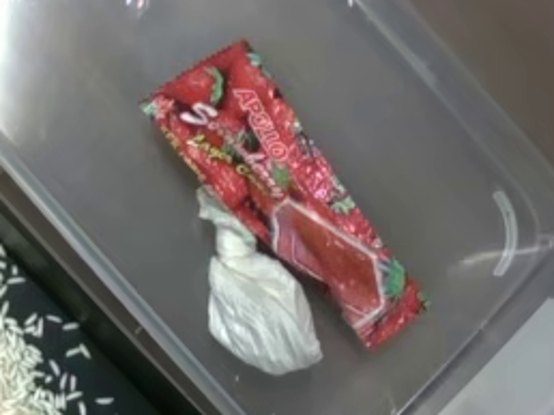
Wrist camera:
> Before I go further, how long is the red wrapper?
Roughly 5 inches.
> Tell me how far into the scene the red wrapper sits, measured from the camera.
Depth: 11 inches.
